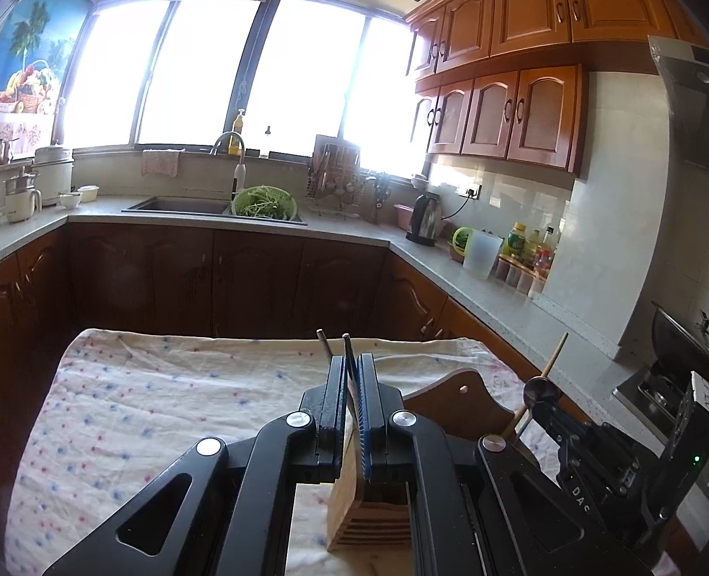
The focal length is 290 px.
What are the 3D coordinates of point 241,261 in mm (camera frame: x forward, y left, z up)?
(1067, 435, 104)

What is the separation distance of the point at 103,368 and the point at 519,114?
1368 millimetres

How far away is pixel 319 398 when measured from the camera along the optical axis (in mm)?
91

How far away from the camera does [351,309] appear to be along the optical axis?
1.307 metres

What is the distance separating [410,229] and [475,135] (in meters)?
0.542

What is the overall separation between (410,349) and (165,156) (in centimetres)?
154.3

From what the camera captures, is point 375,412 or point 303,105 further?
point 303,105

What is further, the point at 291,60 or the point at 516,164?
the point at 291,60

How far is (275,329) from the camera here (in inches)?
48.71

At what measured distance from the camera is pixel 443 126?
131.0 cm

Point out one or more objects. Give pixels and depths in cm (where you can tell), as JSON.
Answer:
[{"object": "holder", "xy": [362, 519], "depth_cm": 14.9}, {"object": "thin metal utensil handle", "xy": [349, 348]}, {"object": "sink", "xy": [178, 207]}, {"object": "kettle", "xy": [426, 218], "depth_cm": 129.2}, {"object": "wok", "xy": [682, 339]}, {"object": "green colander", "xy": [262, 207], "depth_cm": 124.0}]

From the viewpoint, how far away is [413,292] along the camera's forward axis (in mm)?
1027

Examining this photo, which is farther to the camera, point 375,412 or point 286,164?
point 286,164

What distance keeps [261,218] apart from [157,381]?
3.085 feet

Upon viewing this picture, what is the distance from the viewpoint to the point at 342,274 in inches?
48.11

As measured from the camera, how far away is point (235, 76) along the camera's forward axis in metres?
1.300

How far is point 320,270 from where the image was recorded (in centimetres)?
118.7

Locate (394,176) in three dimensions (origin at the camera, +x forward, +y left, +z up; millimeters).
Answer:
(1831, -270, 742)
